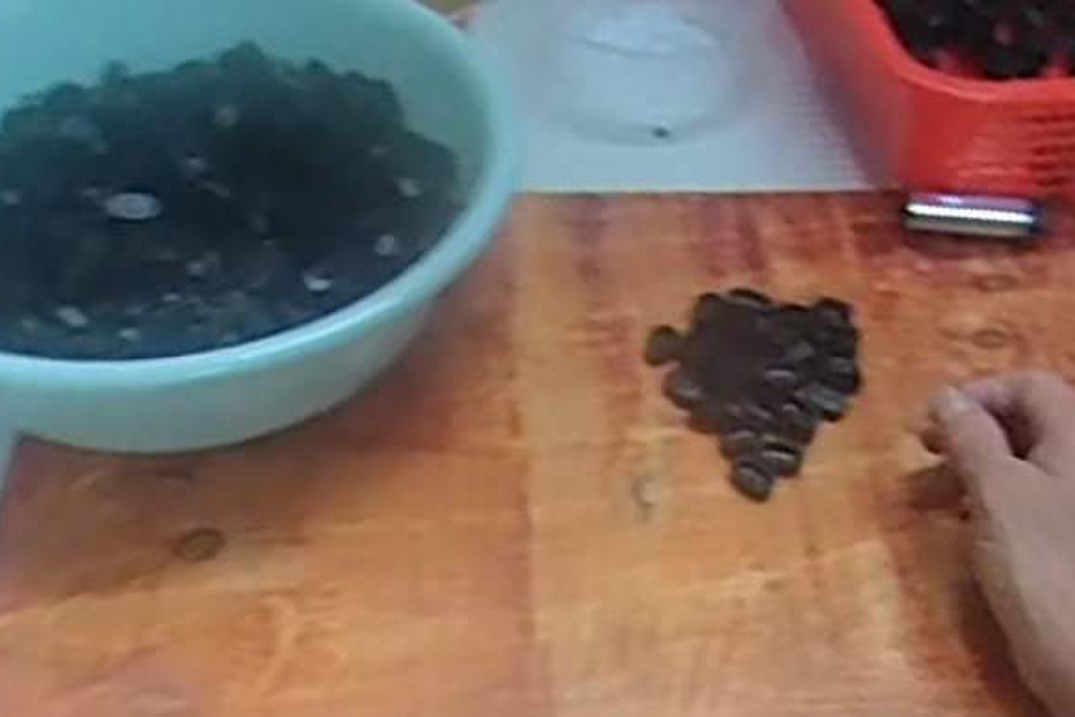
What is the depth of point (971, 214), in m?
0.726
